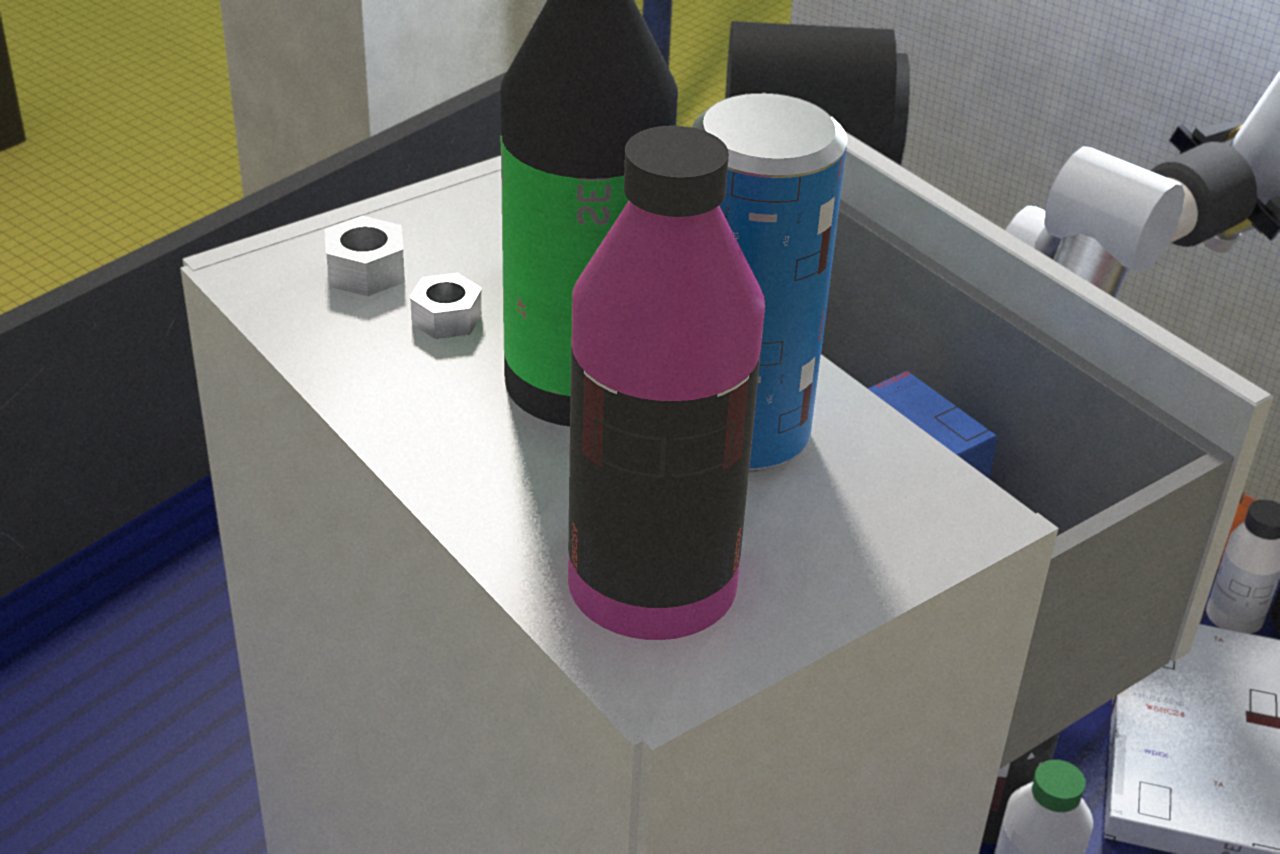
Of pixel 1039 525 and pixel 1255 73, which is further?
pixel 1255 73

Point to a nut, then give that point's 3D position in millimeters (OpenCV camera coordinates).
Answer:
(365, 256), at (-115, -71, 736)

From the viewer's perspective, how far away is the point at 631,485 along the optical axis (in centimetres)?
55.0

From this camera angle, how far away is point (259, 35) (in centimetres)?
212.6

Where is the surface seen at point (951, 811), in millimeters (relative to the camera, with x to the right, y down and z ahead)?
(127, 157, 717)

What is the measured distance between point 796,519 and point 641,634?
85mm

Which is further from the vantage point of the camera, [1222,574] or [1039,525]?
[1222,574]

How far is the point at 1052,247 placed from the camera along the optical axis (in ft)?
3.900

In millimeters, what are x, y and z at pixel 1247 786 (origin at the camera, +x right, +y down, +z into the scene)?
(408, 241, 1182)

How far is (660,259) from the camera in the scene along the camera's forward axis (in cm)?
51.1

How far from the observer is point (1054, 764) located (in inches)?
42.20

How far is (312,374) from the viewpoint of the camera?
0.699 metres

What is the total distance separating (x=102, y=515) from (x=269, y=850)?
0.449 metres

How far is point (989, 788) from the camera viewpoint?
28.67 inches

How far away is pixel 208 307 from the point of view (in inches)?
29.25

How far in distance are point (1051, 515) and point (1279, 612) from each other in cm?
57.1

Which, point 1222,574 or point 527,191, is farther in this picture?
point 1222,574

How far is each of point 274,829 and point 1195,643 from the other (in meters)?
0.689
